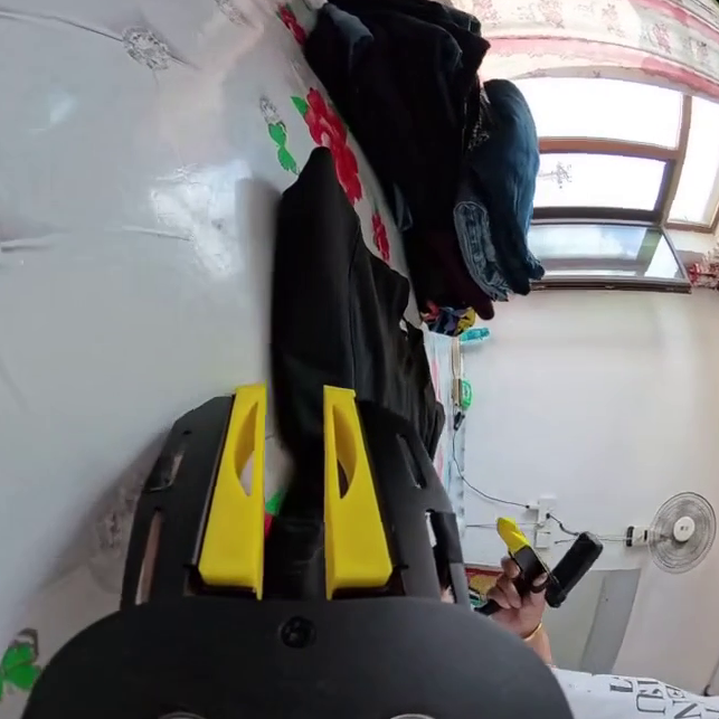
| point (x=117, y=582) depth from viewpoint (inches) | 3 |
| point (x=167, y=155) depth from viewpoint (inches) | 4 |
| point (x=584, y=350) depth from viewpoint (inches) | 71 |
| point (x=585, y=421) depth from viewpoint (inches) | 66 |
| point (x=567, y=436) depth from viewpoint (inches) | 67 |
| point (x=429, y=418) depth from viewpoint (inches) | 24 |
